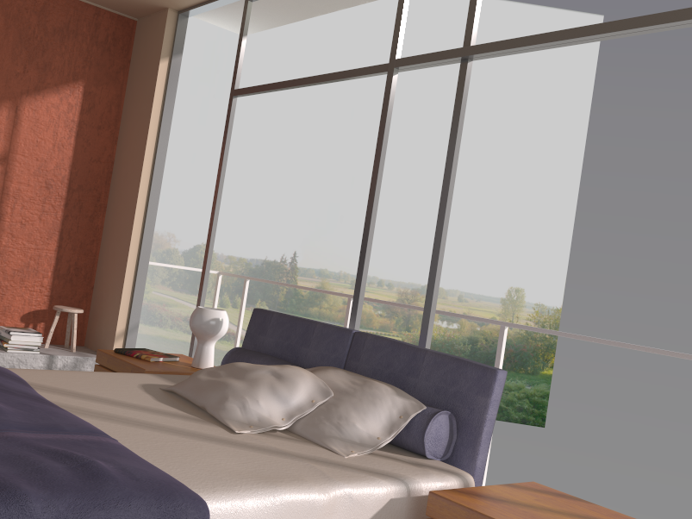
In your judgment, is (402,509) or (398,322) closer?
(402,509)

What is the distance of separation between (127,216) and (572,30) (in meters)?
4.09

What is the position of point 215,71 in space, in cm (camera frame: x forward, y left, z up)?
(2316, 399, 574)

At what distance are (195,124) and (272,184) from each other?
298cm

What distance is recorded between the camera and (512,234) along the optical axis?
76.4 feet

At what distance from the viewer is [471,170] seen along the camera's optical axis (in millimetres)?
23299

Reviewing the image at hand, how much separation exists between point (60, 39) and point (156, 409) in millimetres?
4340

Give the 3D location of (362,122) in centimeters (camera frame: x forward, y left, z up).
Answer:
(2323, -50, 416)

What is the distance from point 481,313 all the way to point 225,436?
20996mm

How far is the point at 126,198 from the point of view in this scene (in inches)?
249

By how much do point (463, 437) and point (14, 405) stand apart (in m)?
1.62

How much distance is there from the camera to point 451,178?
383 cm

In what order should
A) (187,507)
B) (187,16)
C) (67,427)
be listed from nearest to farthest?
(187,507) → (67,427) → (187,16)

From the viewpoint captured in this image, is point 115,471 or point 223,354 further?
point 223,354

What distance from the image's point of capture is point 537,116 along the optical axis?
76.7 feet

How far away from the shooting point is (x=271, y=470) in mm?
2368

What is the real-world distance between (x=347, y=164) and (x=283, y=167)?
1.94 metres

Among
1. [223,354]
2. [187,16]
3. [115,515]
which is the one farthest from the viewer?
[223,354]

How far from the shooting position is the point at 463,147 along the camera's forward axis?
23297mm

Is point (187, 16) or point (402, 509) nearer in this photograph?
point (402, 509)

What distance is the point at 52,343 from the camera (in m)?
6.39

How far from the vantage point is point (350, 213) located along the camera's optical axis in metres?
23.2

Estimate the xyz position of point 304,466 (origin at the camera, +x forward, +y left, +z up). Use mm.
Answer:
(2469, 134, -668)
